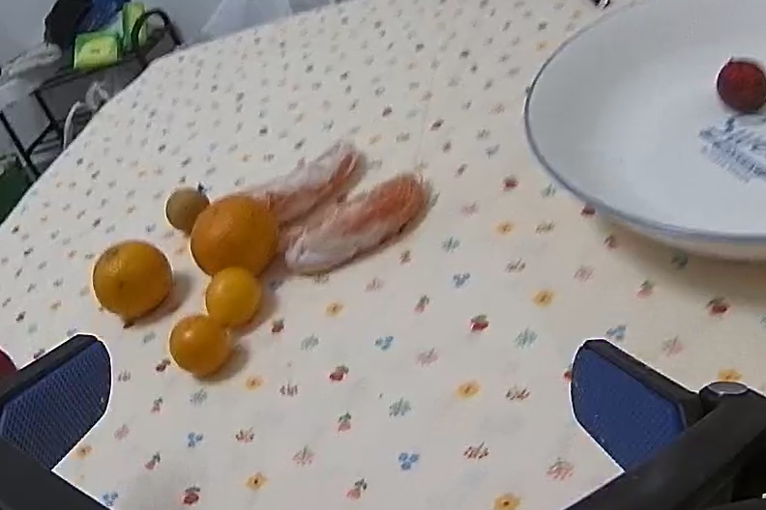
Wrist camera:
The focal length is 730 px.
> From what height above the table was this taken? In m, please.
0.189
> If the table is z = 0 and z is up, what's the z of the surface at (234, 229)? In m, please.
0.029
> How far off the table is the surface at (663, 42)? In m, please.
0.024
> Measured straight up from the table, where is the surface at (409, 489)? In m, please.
0.000
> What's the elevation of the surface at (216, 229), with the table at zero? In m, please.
0.031
